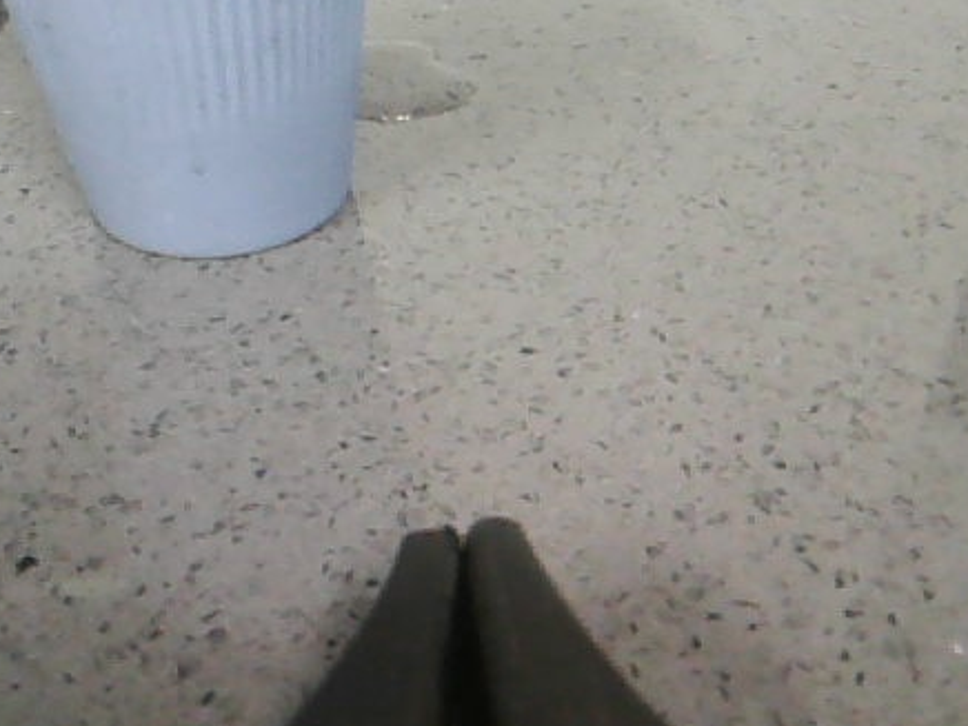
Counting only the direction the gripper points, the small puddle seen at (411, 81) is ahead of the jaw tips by 0.20 meters.
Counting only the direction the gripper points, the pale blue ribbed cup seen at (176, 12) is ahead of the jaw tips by 0.09 meters.
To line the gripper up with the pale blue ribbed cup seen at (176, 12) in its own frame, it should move 0.05 meters to the left and 0.05 meters up.
